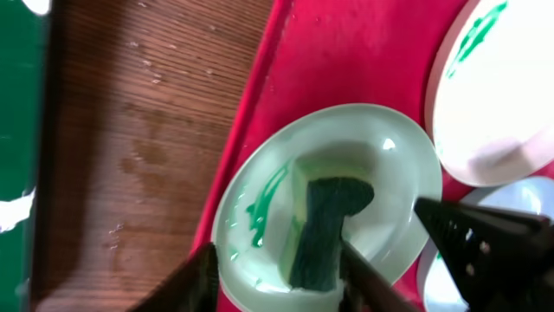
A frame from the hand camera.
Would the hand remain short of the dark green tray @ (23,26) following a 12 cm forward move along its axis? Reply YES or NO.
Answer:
NO.
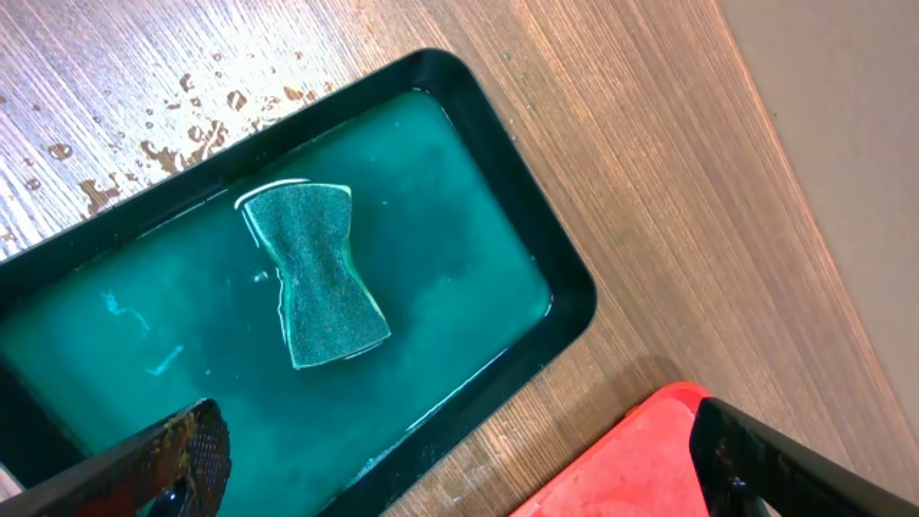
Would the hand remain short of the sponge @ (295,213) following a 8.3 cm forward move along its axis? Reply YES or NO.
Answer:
YES.
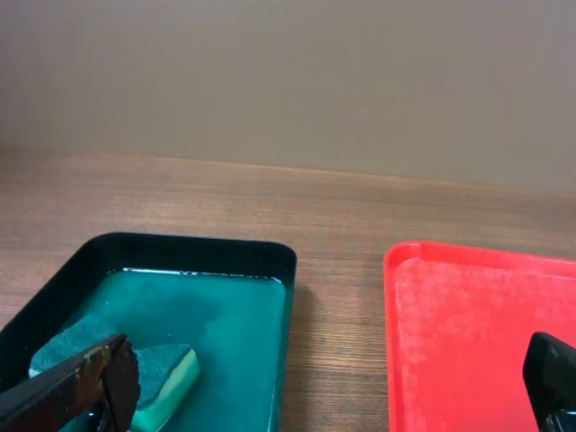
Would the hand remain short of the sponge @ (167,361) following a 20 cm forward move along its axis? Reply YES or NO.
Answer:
NO.
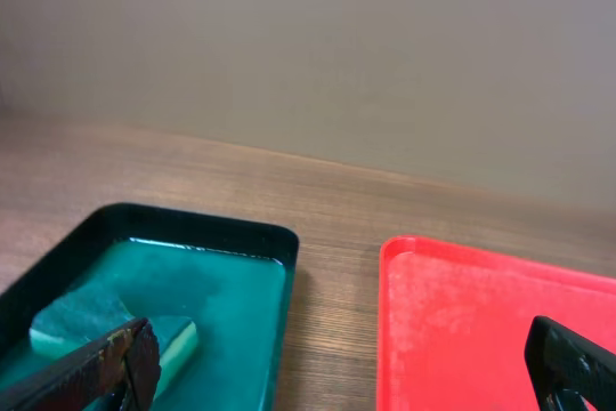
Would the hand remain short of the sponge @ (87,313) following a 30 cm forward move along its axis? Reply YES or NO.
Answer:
NO.
